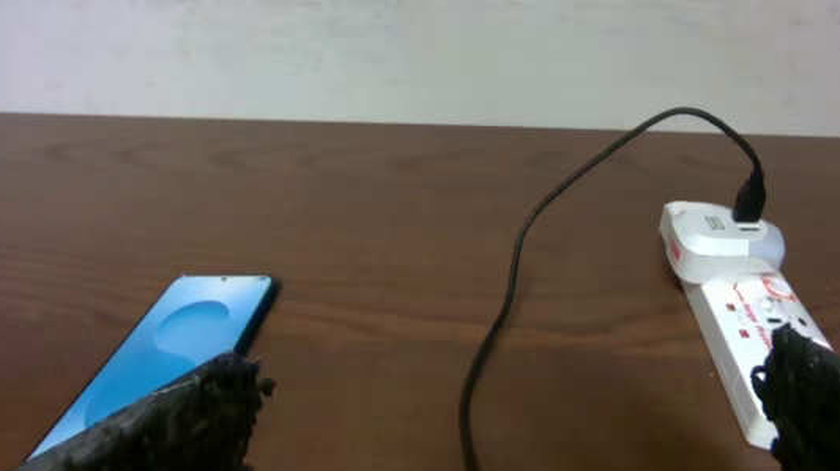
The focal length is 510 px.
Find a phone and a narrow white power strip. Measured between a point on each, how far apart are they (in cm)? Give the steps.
Phone: at (199, 325), depth ~ 32.3 cm
Narrow white power strip: at (724, 254), depth ~ 31.9 cm
Offset across the image ~ 33.5 cm
Depth offset = 32.3 - 31.9 = 0.4 cm
Distance = sqrt(offset across the image**2 + depth offset**2) = sqrt(33.5**2 + 0.4**2) = 33.5 cm
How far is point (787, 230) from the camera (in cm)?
43.1
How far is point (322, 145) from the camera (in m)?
0.570
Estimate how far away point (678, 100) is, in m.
0.584
